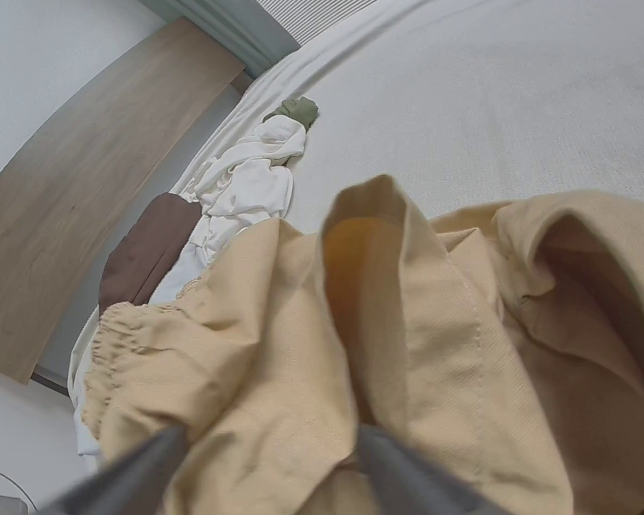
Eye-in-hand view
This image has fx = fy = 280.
Query: If I'm looking through this camera, how far away is the spot at <36, 80>? No need to be exact. Tell me briefly.
Result: Close to 57 cm.
Query: Which sits in front relative to the camera, the spot at <172, 138> or the spot at <58, 428>? Tell me briefly.
Result: The spot at <58, 428>.
Query: Please tell me whether the spot at <261, 202> or the spot at <79, 181> is farther from the camera. Tell me briefly.
Result: Looks like the spot at <79, 181>.
